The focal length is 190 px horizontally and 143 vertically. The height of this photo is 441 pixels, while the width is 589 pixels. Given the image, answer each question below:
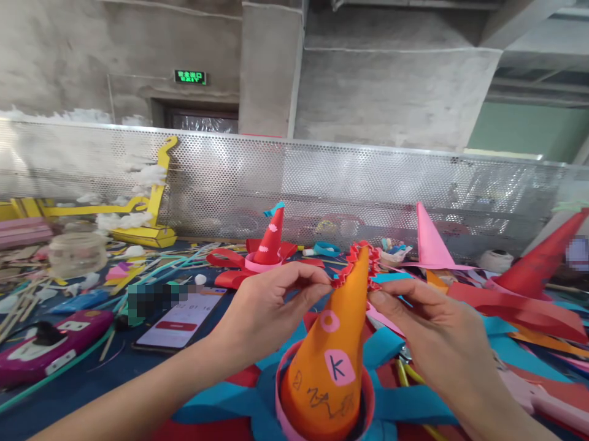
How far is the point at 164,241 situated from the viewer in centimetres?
65.7

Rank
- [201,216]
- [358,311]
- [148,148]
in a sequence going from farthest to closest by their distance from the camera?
[201,216], [148,148], [358,311]

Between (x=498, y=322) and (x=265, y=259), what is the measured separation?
20.58 inches

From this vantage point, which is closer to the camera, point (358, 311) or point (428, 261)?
point (358, 311)

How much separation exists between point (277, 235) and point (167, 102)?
7.760ft

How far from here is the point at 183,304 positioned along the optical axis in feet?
1.247

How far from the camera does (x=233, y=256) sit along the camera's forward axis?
0.563 m

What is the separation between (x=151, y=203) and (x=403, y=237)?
3.000 feet

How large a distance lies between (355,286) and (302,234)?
62.8 centimetres

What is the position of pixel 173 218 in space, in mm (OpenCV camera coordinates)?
(-530, -13, 874)

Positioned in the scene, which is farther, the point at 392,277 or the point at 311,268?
the point at 392,277

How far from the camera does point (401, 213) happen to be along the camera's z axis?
0.673m

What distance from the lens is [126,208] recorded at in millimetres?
702

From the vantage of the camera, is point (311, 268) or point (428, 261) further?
point (428, 261)

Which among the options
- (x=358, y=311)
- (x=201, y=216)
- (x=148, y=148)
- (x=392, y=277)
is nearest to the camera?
(x=358, y=311)

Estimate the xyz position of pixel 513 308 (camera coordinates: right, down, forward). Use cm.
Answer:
(46.1, 24.7, 39.1)

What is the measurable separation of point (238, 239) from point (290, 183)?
1.103ft

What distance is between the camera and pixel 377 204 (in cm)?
66.8

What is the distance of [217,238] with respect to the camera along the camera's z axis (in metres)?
0.745

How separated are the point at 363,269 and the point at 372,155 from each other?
582mm

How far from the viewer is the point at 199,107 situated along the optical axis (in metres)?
1.902

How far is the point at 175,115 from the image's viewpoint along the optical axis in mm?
2120

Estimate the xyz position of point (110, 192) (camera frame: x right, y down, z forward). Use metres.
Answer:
(-0.650, -0.132, 0.707)
